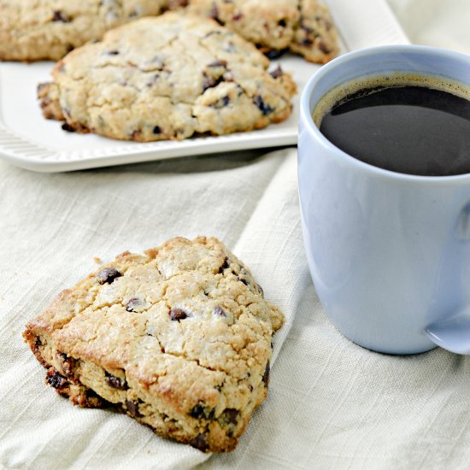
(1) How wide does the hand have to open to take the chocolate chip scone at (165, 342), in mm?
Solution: 93 mm, roughly.
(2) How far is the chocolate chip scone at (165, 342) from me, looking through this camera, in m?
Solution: Depth: 0.423 m.
